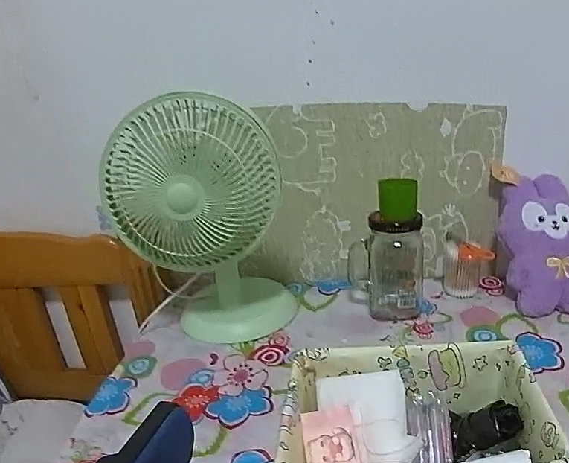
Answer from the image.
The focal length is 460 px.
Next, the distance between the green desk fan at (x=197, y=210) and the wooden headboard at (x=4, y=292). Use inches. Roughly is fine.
I'd say 24 inches.
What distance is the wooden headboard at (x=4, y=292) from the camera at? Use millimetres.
About 823 millimetres.
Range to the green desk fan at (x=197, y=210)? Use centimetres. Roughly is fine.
Around 50 centimetres.
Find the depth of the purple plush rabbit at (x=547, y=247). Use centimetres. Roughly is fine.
The purple plush rabbit at (x=547, y=247) sits about 56 centimetres away.
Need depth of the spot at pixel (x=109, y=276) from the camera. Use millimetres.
It's 768 millimetres away.
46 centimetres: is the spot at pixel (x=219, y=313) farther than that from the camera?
yes
